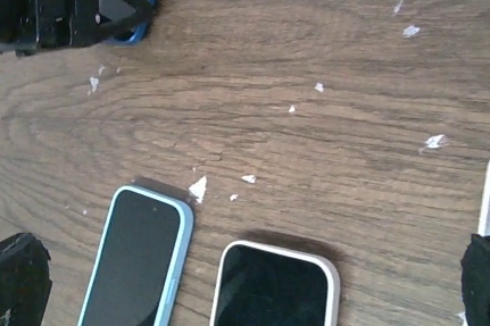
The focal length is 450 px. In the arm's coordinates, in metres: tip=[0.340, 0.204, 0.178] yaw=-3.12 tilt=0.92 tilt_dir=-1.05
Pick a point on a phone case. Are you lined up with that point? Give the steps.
Phone case: at (130, 190)
Going straight down, the gripper lands at: (426, 259)
Gap right in the image ≈ -0.203 m
Gap up in the image ≈ 0.048 m
Image right, in the arm's axes = (cos(yaw), sin(yaw)) = (cos(-3.12), sin(-3.12)) = (-1.000, -0.022)
Image up, in the arm's axes = (-sin(yaw), cos(yaw)) = (0.022, -1.000)
Move = gap right × image right + gap up × image up = -0.203 × (-1.000, -0.022) + 0.048 × (0.022, -1.000) = (0.204, -0.044) m
New position = tip + move = (0.340, 0.204) + (0.204, -0.044) = (0.544, 0.160) m
Distance to move = √(0.204² + (-0.044)²) = 0.209 m
Lined up (within 0.02 m)? 0.209 ≥ 0.02, so no
